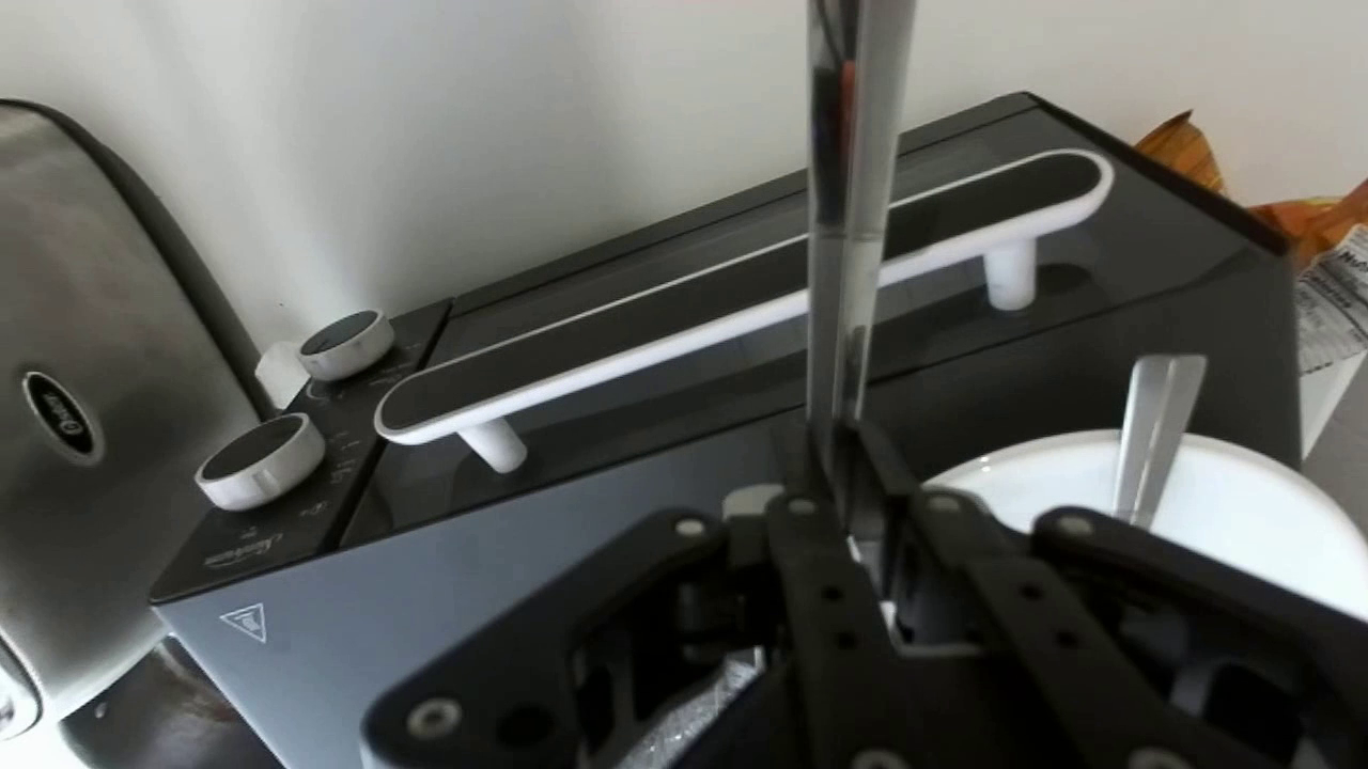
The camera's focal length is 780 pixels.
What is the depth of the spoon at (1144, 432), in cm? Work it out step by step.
Real size ≈ 1.4 cm
Opposite edges: (1123, 426), (1179, 443)
Apparent size = √((1179 - 1123)² + (443 - 426)²) = 59 px
Distance from the camera = focal length × real size / apparent size = 780 × 1.4 / 59 = 18.5 cm
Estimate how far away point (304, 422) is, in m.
0.28
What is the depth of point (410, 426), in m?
0.21
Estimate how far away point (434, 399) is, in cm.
21.8
